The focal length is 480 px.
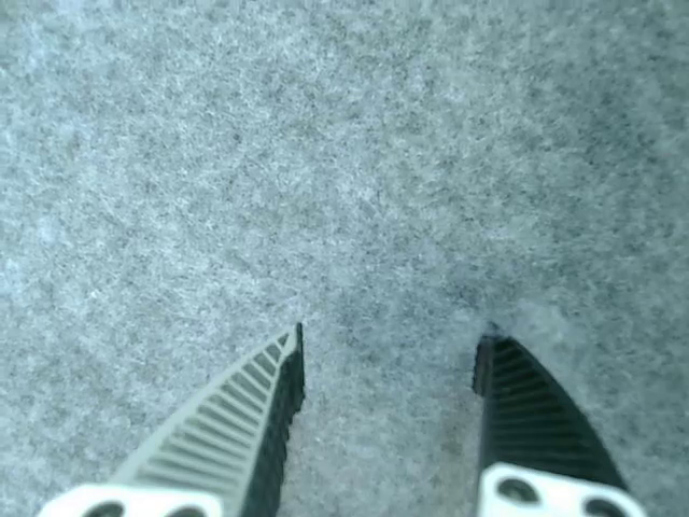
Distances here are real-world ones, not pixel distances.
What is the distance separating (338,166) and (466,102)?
40mm

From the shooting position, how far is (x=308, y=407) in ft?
0.50

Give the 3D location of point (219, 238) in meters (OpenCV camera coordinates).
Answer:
(-0.037, -0.006, 0.146)

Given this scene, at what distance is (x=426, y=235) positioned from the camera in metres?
0.14

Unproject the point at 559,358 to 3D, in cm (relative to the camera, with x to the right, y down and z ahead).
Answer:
(6.4, 2.9, 14.5)

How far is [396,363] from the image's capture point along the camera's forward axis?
0.15 m

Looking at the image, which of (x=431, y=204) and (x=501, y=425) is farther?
(x=431, y=204)

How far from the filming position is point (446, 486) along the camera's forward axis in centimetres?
15.3

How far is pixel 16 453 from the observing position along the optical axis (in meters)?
0.16

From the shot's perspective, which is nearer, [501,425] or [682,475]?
[501,425]

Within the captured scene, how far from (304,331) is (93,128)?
8.6 centimetres

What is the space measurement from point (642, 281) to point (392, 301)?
0.235ft

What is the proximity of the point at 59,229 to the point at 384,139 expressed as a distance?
0.335ft

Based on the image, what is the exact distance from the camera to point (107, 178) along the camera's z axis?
0.15 m

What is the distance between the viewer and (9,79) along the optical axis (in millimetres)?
143

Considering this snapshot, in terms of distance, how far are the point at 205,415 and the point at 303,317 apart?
2.24 inches

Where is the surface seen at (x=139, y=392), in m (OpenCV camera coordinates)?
(-0.065, 0.042, 0.155)

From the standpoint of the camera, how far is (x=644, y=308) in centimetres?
14.1

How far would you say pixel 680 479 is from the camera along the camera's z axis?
148 millimetres
